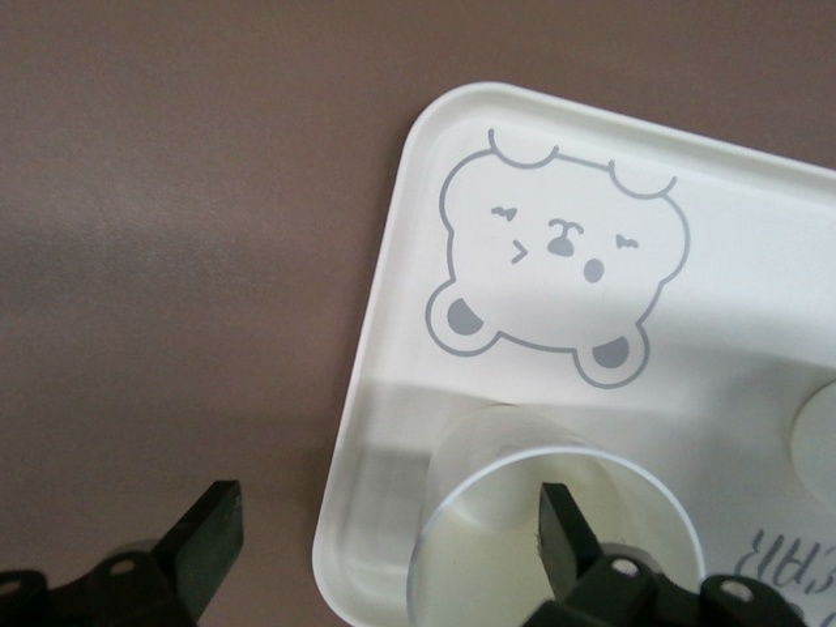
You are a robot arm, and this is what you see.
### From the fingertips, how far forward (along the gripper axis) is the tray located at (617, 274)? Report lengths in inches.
about 1.9 inches

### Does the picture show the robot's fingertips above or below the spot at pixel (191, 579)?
above

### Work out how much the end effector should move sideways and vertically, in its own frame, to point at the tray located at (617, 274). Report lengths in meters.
0.090 meters to the right; 0.076 meters up

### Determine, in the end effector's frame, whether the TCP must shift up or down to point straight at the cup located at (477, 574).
down

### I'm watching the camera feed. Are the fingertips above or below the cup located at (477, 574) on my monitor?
above

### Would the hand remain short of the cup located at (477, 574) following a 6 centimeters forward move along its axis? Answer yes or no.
no

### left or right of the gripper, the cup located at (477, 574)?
right

